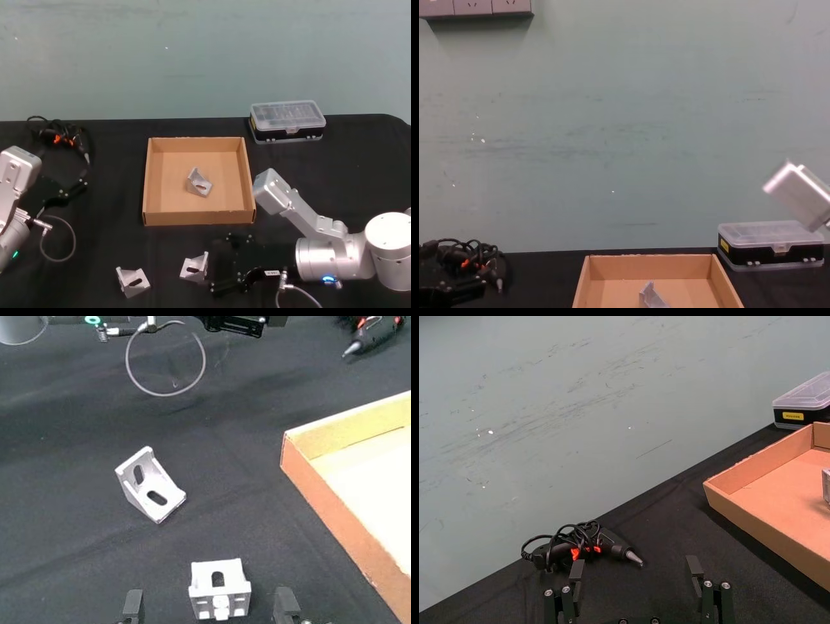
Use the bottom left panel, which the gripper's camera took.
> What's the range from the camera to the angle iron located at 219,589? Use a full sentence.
The distance between the lens and the angle iron located at 219,589 is 7.1 in.
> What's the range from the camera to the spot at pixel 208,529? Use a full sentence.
The distance between the lens and the spot at pixel 208,529 is 10.1 in.
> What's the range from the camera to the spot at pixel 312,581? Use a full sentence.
The distance between the lens and the spot at pixel 312,581 is 8.8 in.
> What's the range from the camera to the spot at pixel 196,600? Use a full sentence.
The distance between the lens and the spot at pixel 196,600 is 7.3 in.
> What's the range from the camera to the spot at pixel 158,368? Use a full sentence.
The distance between the lens and the spot at pixel 158,368 is 16.7 in.
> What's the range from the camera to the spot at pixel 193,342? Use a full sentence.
The distance between the lens and the spot at pixel 193,342 is 18.4 in.
